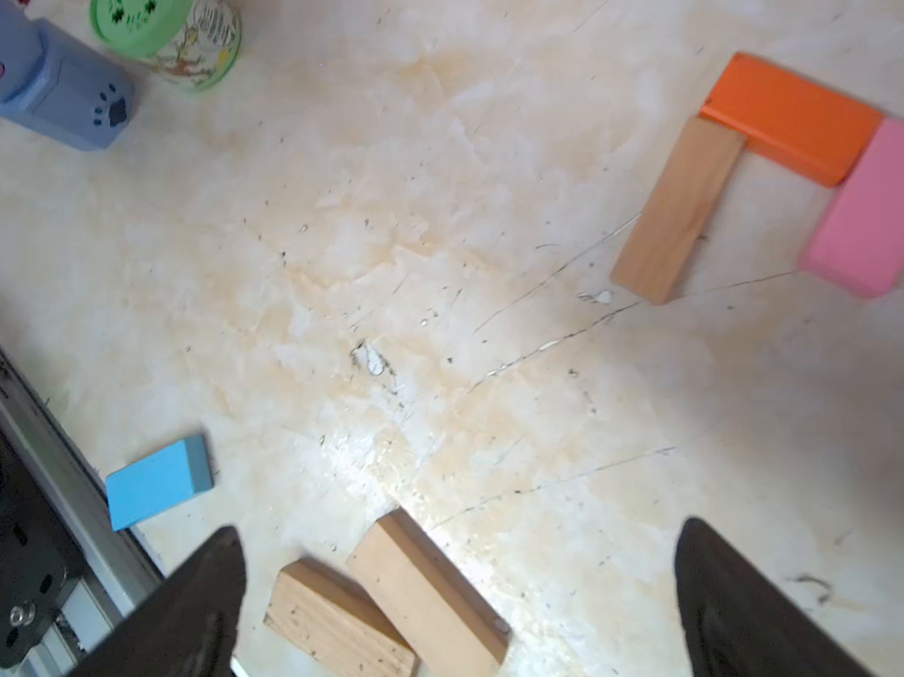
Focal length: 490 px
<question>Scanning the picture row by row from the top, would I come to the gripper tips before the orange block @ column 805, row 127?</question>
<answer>no</answer>
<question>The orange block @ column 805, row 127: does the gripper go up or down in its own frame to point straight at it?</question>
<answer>up</answer>
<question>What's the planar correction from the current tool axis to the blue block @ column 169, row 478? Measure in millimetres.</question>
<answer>left: 153 millimetres, down: 121 millimetres</answer>
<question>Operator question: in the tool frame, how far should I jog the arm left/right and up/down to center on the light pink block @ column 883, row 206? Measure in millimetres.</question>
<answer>right: 163 millimetres, up: 27 millimetres</answer>
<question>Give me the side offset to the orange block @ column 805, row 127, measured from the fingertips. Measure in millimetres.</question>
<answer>right: 142 millimetres</answer>
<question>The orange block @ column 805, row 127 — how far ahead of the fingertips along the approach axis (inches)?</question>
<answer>5.6 inches</answer>
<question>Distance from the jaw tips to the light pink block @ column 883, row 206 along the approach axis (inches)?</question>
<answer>4.6 inches</answer>
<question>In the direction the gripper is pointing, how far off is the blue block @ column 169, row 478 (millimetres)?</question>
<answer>130 millimetres</answer>
